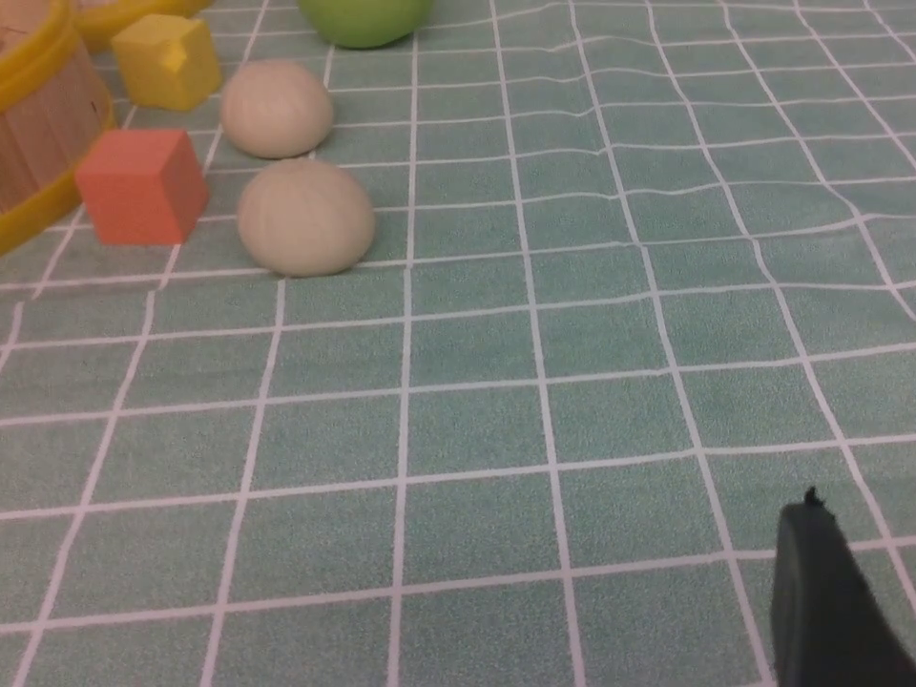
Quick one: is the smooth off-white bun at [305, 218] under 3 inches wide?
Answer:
yes
